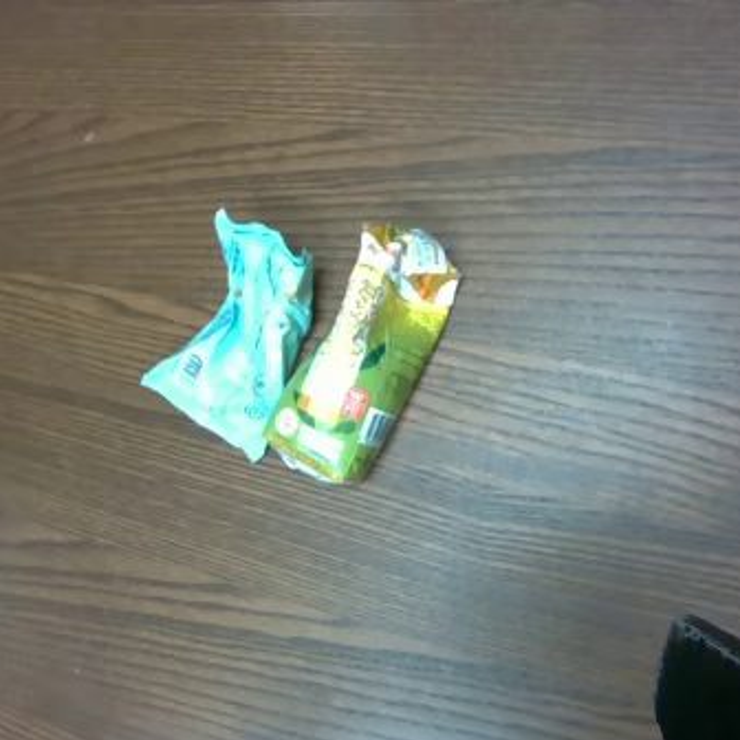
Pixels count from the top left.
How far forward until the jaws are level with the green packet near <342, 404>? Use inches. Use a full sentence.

The green packet near <342, 404> lies ahead of the gripper tips, along the gripper axis, by 10 inches.

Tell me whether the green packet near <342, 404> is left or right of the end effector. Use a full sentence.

With respect to the fingers, the green packet near <342, 404> is located on the right.

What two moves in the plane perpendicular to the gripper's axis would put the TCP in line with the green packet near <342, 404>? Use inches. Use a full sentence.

To center the green packet near <342, 404> on the tool axis, the gripper moves 1 inch to the right and 3 inches down.

